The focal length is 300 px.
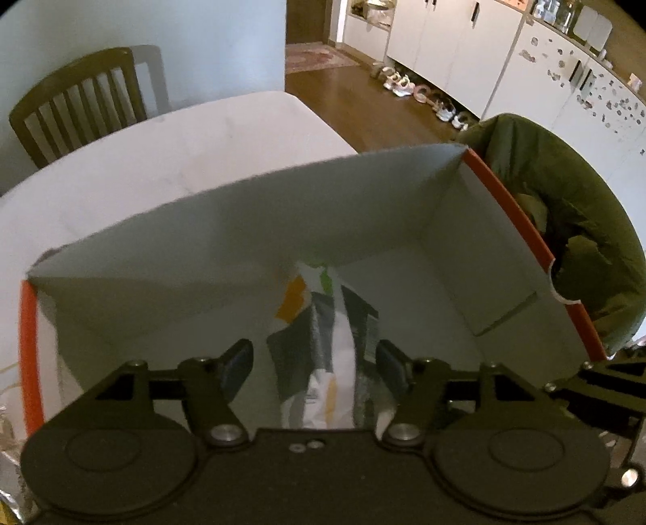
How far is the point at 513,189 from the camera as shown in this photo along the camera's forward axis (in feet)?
1.476

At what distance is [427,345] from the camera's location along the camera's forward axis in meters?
0.215

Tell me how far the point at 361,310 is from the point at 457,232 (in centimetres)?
9.6

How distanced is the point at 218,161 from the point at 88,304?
20.9 centimetres

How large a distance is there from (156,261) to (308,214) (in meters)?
0.090

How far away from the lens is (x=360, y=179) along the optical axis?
0.166m

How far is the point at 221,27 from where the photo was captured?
723 millimetres

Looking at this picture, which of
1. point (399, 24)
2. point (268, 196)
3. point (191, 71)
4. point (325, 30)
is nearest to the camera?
point (268, 196)

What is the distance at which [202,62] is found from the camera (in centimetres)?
80.8

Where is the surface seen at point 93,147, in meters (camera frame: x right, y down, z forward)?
(-0.315, -0.180, 0.307)

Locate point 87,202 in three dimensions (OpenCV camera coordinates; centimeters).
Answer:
(-26.0, -8.3, 26.1)

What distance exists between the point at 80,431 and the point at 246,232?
13.3cm

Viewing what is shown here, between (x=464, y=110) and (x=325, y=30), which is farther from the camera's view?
(x=325, y=30)

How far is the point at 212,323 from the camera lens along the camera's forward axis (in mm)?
209

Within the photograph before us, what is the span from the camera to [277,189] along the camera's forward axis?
5.81 inches

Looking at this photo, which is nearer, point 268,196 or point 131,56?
point 268,196

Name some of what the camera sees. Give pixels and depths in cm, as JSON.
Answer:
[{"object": "printed packet", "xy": [323, 347], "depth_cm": 14.5}, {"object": "white desk", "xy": [162, 162], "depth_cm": 29.2}, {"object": "open cardboard box", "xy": [170, 242], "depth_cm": 14.3}, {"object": "wooden floor", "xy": [363, 105], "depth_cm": 172.4}]

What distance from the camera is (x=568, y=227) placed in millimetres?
383
